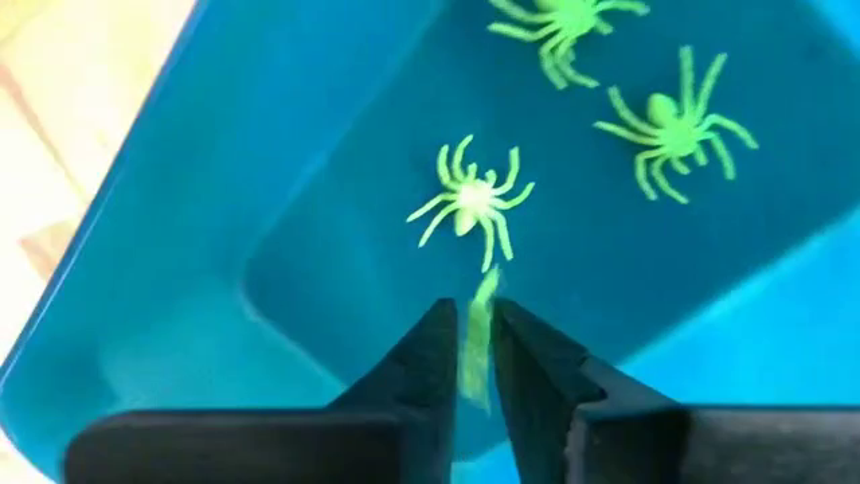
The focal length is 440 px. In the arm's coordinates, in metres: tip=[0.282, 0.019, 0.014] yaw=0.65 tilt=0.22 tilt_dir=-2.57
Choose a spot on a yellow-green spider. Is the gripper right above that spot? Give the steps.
Yellow-green spider: at (476, 203)
Where the gripper would land: (489, 281)
Gap right in the picture ≈ -0.005 m
Gap up in the picture ≈ 0.024 m
Picture right, in the arm's axes = (cos(yaw), sin(yaw)) = (cos(0.65), sin(0.65)) = (0.796, 0.605)
Picture up, in the arm's axes = (-sin(yaw), cos(yaw)) = (-0.605, 0.796)
Move = gap right * picture right + gap up * picture up = -0.005 * (0.796, 0.605) + 0.024 * (-0.605, 0.796) = (-0.018, 0.016) m
Target = tip + move = (0.282, 0.019) + (-0.018, 0.016) = (0.264, 0.035) m
Distance to move = sqrt((-0.018)^2 + 0.016^2) = 0.024 m
Lined up (within 0.02 m)? 0.024 >= 0.02, so no
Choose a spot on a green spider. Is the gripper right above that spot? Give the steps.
Green spider: at (679, 128)
Where the gripper would land: (489, 281)
Gap right in the picture ≈ 0.044 m
Gap up in the picture ≈ 0.045 m
Picture right, in the arm's axes = (cos(yaw), sin(yaw)) = (cos(0.65), sin(0.65)) = (0.796, 0.605)
Picture up, in the arm's axes = (-sin(yaw), cos(yaw)) = (-0.605, 0.796)
Move = gap right * picture right + gap up * picture up = 0.044 * (0.796, 0.605) + 0.045 * (-0.605, 0.796) = (0.008, 0.062) m
Target = tip + move = (0.282, 0.019) + (0.008, 0.062) = (0.290, 0.081) m
Distance to move = sqrt(0.008^2 + 0.062^2) = 0.063 m
Lined up (within 0.02 m)? 0.063 >= 0.02, so no
